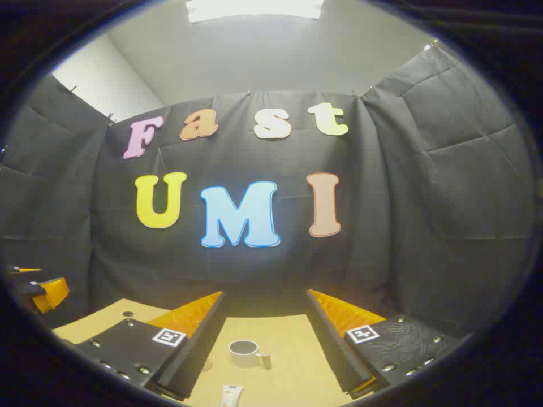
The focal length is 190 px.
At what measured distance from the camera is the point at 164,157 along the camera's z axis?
83.4 cm

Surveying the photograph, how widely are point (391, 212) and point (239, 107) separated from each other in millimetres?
1004

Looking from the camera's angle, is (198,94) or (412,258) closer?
(412,258)

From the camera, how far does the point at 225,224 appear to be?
0.747 m

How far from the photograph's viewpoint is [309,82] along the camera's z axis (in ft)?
4.801

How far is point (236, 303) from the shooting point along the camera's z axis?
663 mm

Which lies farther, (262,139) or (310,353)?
(262,139)

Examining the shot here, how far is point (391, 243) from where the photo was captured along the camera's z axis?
2.406ft

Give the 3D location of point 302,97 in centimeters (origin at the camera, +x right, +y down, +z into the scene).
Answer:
(19.7, -74.0, 96.1)

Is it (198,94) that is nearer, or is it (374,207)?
(374,207)

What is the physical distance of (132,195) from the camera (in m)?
0.783

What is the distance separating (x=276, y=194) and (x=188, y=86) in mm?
1632

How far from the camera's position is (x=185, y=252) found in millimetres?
721

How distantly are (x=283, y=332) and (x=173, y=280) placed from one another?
53.6 cm

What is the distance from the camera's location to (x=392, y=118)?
74.5cm

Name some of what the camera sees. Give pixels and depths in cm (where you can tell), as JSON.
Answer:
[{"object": "toothpaste", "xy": [231, 395]}, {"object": "cup", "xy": [246, 352]}, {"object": "desktop", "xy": [288, 344], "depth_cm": 43.8}]

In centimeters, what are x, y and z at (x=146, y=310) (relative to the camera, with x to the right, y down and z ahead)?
(-55.4, 52.5, 55.3)

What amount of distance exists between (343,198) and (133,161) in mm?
1137
